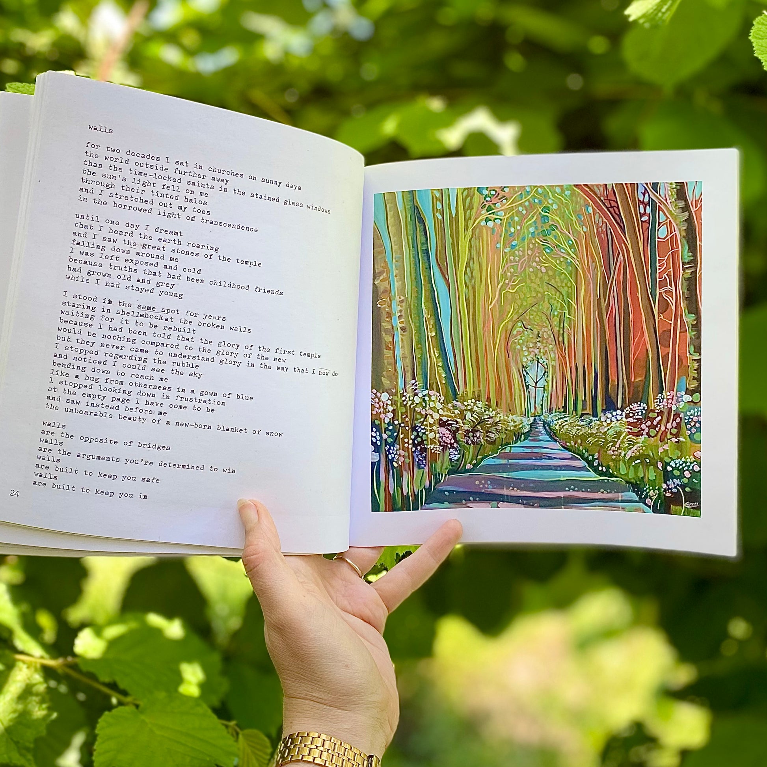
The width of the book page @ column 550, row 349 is 8.4 inches.
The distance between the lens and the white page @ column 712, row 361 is 22.2 inches.
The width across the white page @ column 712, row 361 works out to 8.0 inches.
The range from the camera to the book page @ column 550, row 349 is 22.7 inches.
